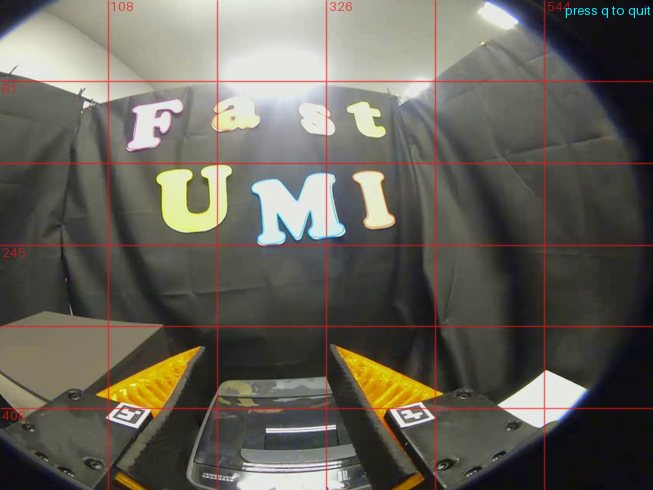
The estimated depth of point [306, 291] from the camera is 100.0 centimetres.
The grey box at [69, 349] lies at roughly 19.4 centimetres from the camera.
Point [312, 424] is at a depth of 36.8 centimetres.
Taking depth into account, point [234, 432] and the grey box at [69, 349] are 33.9 centimetres apart.
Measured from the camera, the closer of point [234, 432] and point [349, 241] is point [234, 432].
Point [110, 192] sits 78.6 centimetres from the camera.
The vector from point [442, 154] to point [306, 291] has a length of 97.6 centimetres.
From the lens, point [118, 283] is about 77.7 centimetres away.
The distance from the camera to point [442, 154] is 108.4 centimetres.
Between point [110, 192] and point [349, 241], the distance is 108.3 centimetres.
